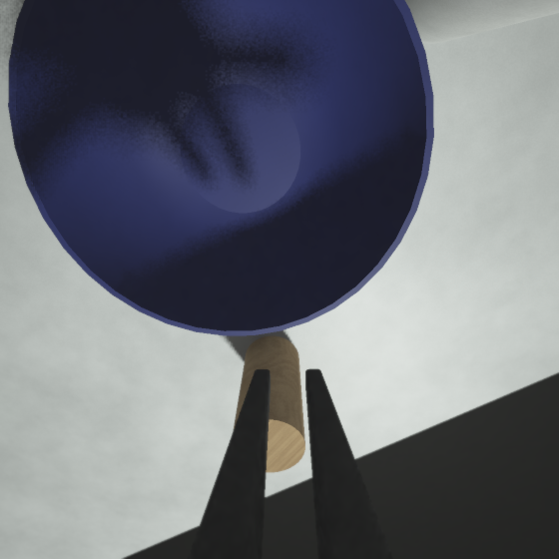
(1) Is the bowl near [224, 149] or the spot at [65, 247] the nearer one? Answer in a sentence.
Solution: Of the bowl near [224, 149] and the spot at [65, 247], nearest the camera position is the spot at [65, 247].
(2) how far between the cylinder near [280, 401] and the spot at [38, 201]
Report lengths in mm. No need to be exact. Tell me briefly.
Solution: Straight-line distance, the cylinder near [280, 401] to the spot at [38, 201]: 158mm.
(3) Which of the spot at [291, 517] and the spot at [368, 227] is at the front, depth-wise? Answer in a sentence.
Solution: The spot at [291, 517] and the spot at [368, 227] differ in depth, and the closer of them is the spot at [368, 227].
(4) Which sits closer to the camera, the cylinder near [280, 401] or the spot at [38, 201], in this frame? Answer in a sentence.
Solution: Checking the cylinder near [280, 401] against the spot at [38, 201], the one with less depth is the spot at [38, 201].
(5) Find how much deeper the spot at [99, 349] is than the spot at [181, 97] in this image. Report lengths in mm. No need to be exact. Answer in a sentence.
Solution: The spot at [99, 349] is more remote from the camera than the spot at [181, 97] by 76mm.
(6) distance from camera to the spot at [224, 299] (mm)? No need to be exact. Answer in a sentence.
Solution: The estimated depth of the spot at [224, 299] from the camera is 193mm.
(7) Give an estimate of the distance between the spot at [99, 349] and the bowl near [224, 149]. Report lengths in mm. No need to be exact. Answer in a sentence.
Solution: The straight-line distance between the spot at [99, 349] and the bowl near [224, 149] is 182mm.
